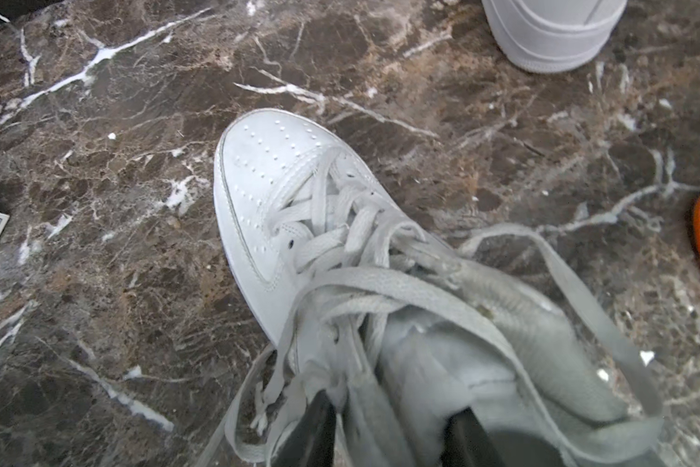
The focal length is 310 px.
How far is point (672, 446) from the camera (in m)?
0.161
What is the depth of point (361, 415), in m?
0.080
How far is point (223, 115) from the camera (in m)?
0.247
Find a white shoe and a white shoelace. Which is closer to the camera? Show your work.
White shoe: at (367, 300), depth ≈ 9.2 cm
White shoelace: at (357, 256), depth ≈ 11.5 cm
Compare the depths: 9.2 < 11.5
Answer: white shoe
